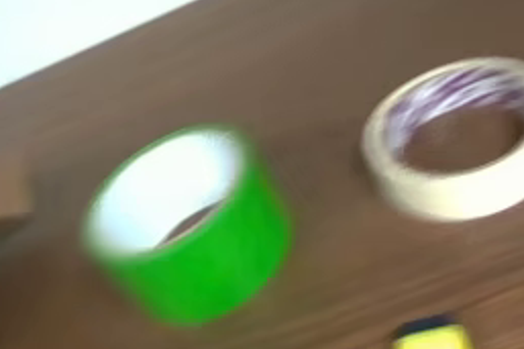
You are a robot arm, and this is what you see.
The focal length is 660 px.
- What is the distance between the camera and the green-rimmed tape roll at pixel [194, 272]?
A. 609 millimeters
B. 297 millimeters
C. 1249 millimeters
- B.
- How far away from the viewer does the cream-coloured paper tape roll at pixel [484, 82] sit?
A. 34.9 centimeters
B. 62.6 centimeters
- A.
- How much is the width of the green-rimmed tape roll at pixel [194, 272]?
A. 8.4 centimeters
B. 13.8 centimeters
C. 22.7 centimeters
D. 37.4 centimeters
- A.
